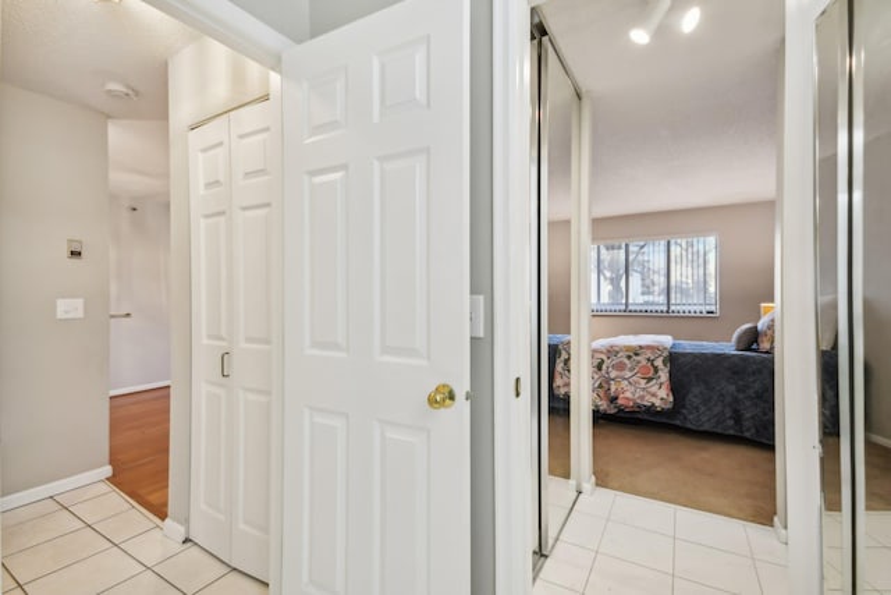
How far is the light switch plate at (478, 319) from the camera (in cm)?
122.9
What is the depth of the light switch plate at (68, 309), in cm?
263.5
